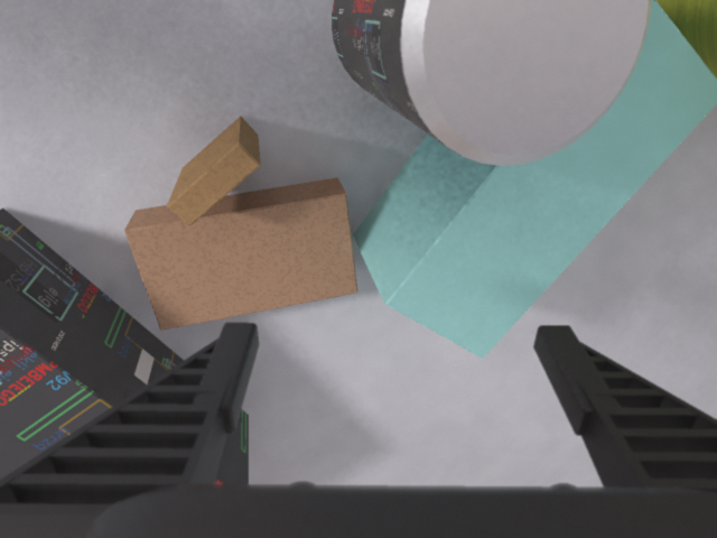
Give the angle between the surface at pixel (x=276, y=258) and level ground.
approx. 0 degrees
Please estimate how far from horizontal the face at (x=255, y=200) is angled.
approx. 90 degrees
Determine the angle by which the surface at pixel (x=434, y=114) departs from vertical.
approx. 46 degrees
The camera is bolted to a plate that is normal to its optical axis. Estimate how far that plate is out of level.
approx. 30 degrees
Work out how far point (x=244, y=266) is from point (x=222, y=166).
approx. 6 cm
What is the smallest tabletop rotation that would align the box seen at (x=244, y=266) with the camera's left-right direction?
approx. 6 degrees
